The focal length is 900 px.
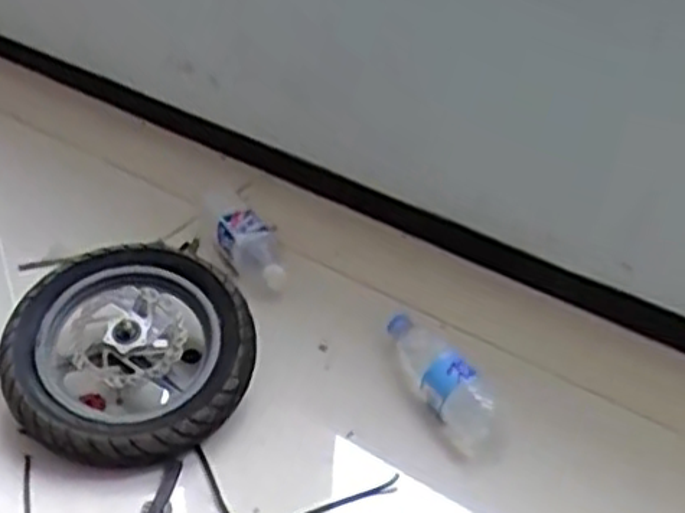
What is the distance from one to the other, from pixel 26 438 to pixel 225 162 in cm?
55.1

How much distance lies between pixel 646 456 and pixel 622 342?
5.63 inches

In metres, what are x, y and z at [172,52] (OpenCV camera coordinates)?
(-0.258, -0.309, 1.345)

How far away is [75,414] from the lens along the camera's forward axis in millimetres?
956

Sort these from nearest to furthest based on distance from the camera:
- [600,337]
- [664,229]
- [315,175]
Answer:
1. [664,229]
2. [600,337]
3. [315,175]

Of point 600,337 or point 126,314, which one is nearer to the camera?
point 126,314

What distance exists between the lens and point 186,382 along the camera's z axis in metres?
1.00

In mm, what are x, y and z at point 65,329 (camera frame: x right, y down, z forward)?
(-318, 84, 1014)

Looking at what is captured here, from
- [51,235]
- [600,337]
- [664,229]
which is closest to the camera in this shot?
[664,229]

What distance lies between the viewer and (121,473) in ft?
3.13

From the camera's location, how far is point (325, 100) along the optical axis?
44.37 inches

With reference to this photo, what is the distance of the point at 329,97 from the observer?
1.11 meters

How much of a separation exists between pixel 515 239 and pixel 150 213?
0.53m

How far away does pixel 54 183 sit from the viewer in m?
1.48

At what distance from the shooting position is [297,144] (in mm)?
1248

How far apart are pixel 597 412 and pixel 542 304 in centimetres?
14.9

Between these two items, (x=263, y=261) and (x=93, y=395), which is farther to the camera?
(x=263, y=261)

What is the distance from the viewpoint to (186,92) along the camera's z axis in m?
1.37

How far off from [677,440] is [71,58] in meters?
1.06

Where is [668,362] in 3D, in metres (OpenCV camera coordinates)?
(0.405, 0.132, 1.135)

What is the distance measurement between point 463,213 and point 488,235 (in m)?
0.06

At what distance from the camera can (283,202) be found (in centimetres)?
131.2

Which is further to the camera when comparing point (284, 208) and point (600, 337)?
point (284, 208)
